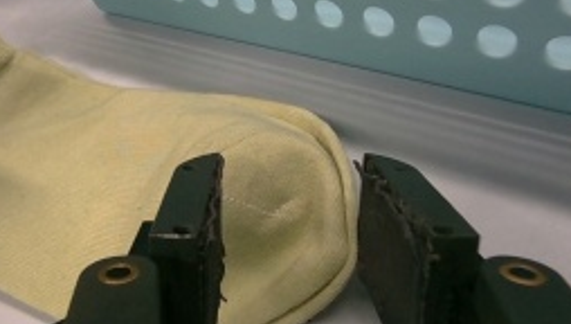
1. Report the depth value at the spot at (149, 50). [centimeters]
Somewhere near 18.7 centimeters.
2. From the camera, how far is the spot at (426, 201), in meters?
Approximately 0.078 meters.
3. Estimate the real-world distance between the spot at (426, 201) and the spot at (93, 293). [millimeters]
Roughly 51 millimeters.
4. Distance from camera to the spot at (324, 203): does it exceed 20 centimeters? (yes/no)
No.
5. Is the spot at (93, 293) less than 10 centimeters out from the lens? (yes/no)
Yes.
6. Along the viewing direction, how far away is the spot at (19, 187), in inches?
I'd estimate 5.9 inches.
